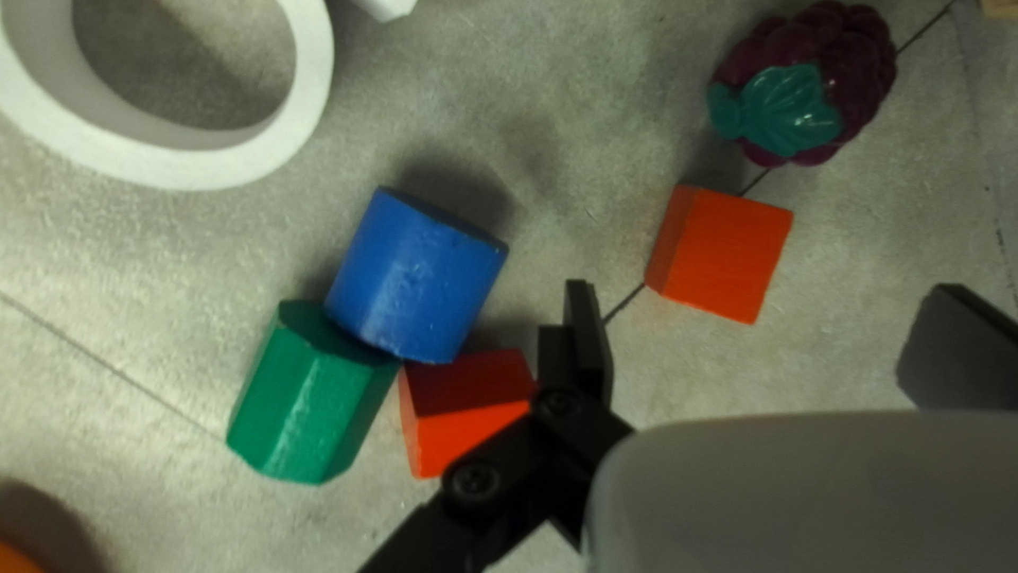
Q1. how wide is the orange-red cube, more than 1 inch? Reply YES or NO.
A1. YES

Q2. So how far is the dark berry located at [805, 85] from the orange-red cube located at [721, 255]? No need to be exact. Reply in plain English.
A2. Roughly 2 inches in a straight line.

